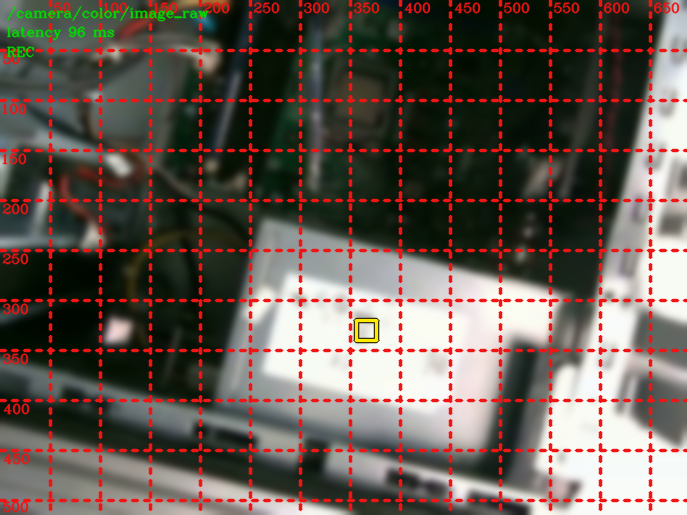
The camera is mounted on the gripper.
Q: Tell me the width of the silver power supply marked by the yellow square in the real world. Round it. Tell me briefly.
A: Maybe 0.08 metres.
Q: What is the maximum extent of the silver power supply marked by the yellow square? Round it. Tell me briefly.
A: Around 0.12 metres, longest side.
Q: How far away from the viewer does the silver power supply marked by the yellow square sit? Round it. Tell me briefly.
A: It's 0.21 metres away.
